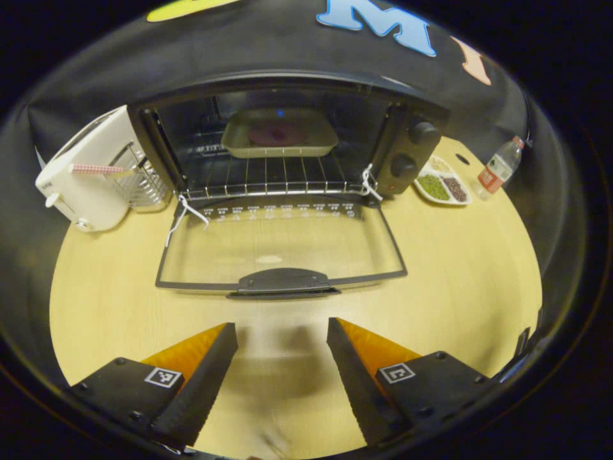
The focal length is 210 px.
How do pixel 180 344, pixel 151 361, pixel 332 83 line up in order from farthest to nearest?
pixel 332 83 → pixel 180 344 → pixel 151 361

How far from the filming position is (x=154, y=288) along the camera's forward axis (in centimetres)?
19.9

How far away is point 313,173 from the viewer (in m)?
0.281

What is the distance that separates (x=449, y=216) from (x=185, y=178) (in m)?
0.440

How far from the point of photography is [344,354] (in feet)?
0.335

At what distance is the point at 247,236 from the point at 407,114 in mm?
257

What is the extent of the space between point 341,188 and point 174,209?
0.853ft

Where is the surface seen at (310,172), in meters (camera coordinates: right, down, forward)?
(0.008, -0.094, 0.283)

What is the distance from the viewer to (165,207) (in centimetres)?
27.5

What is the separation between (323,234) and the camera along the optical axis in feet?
0.877

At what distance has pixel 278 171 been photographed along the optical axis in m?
0.282

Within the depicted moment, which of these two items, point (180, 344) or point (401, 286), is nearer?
point (180, 344)

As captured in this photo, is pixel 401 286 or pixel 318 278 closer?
pixel 318 278

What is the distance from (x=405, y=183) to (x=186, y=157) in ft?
1.034

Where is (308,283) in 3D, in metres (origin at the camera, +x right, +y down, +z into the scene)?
(0.003, 0.057, 0.186)

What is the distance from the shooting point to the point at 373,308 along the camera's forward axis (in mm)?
216

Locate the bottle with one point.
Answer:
(498, 169)

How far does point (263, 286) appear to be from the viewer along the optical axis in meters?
0.179
